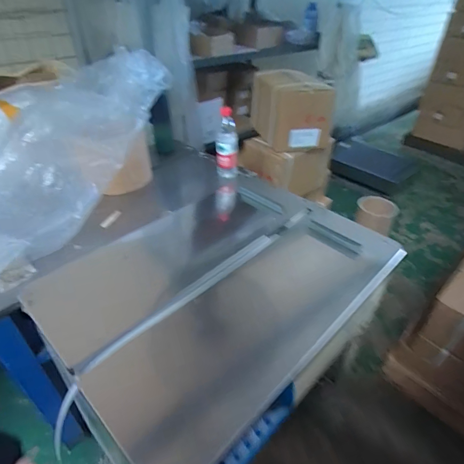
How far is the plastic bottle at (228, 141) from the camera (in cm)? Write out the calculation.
Opposite edges: (227, 106), (227, 178)
Physical size ≈ 24.0 cm
Size in pixels = 178 - 106 = 72 px
Focal length ≈ 340 px
Distance = focal length · physical size / size in pixels = 340 · 24.0 / 72 = 113.3 cm
